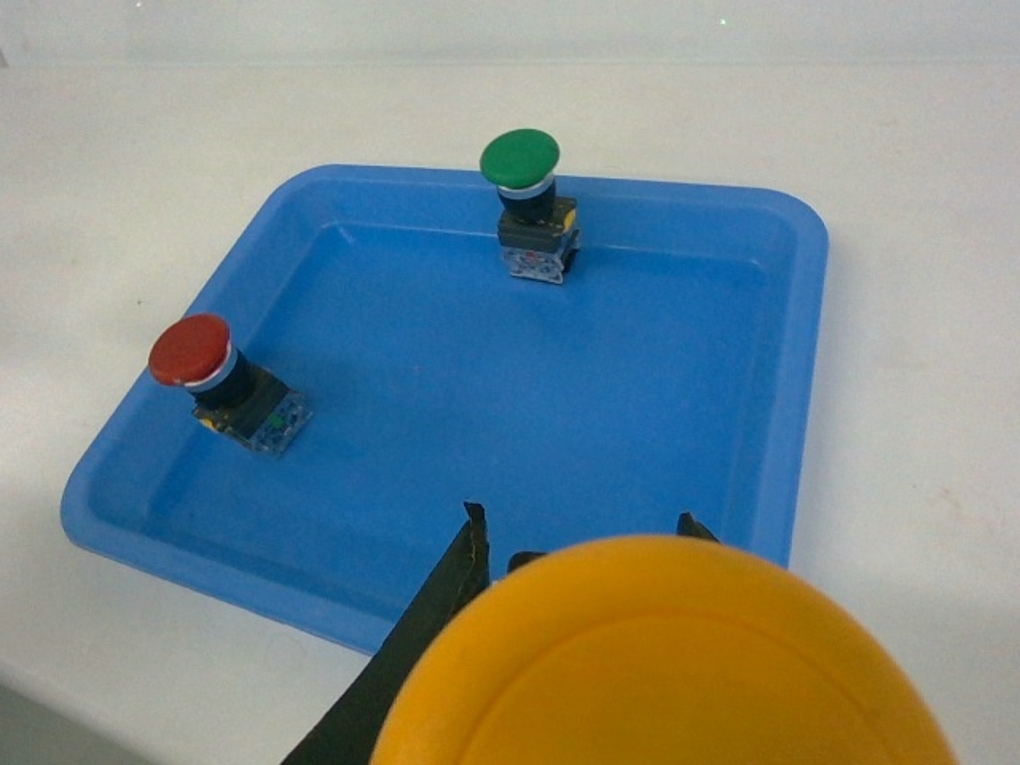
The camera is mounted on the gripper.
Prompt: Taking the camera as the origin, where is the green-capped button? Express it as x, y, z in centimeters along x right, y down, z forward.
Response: 0.0, -11.3, 29.6

